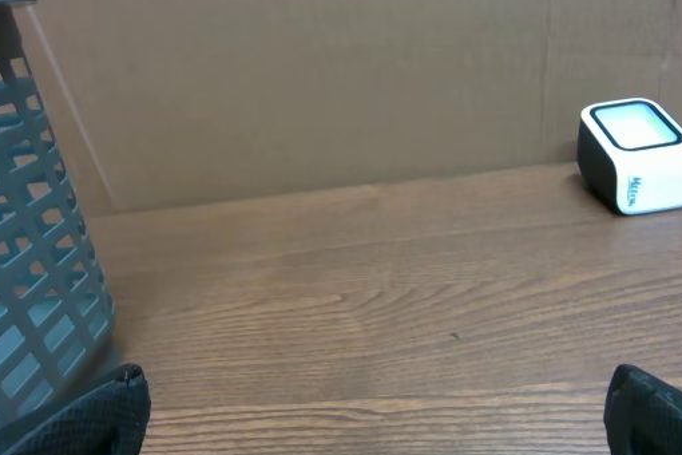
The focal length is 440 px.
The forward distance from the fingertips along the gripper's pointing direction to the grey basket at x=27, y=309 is 156 millimeters.
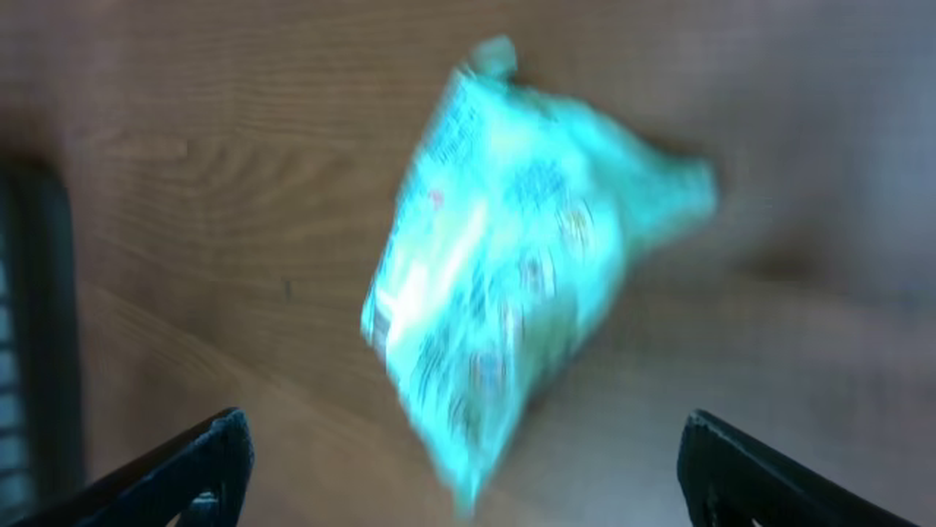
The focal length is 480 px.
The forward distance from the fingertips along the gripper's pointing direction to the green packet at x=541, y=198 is 54 millimeters.
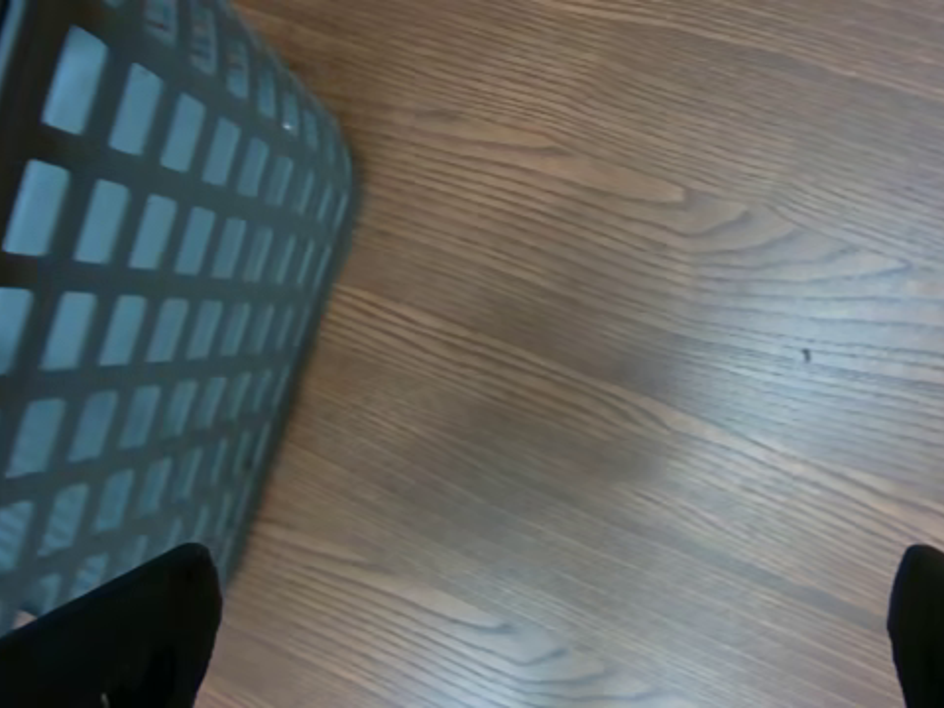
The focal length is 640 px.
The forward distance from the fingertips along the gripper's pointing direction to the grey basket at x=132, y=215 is 143 millimeters.
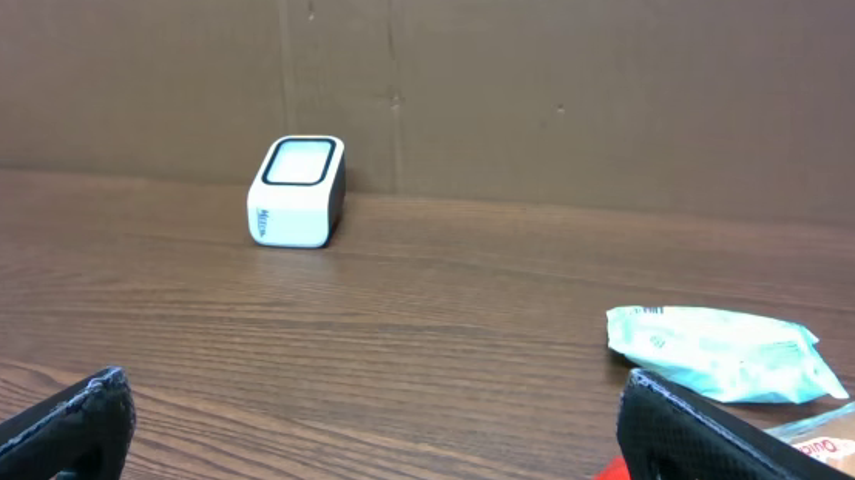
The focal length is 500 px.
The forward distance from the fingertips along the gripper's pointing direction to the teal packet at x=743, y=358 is 184 millimeters.
